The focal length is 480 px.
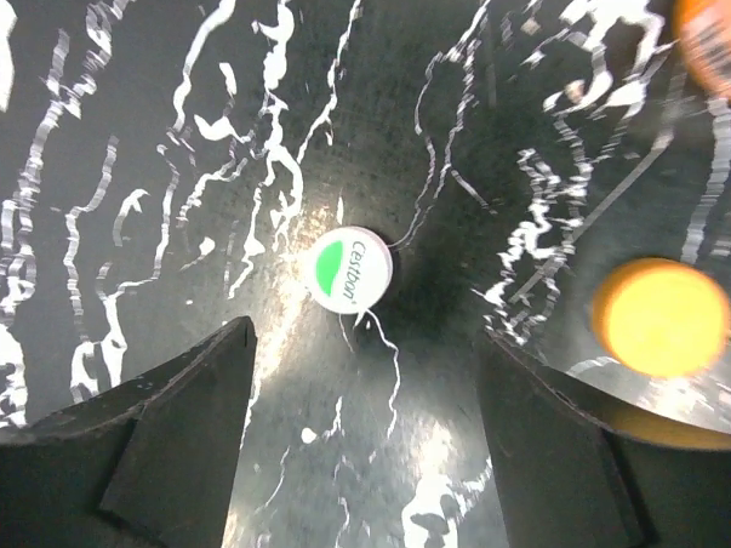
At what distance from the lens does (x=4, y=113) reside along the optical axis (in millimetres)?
211

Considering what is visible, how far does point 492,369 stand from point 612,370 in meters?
0.075

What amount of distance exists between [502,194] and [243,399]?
0.114 m

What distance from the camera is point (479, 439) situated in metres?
0.186

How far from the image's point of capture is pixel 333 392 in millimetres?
196

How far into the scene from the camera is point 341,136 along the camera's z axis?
183mm

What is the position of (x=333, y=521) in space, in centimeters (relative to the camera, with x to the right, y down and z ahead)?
(-1.4, 10.7, 20.3)

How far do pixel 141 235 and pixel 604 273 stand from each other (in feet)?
0.613

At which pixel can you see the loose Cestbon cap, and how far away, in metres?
(350, 269), 0.177 metres

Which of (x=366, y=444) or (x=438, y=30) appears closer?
(x=438, y=30)

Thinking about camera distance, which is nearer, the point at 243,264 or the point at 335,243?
the point at 335,243

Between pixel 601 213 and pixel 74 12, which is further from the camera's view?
pixel 74 12

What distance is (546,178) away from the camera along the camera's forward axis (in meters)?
0.170

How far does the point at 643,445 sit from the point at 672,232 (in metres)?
0.133

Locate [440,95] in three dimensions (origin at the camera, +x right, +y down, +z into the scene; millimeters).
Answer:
(27, -65, 174)

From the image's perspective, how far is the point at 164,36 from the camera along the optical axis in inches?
7.54

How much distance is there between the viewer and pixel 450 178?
17.6cm

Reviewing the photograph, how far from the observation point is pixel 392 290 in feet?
0.610
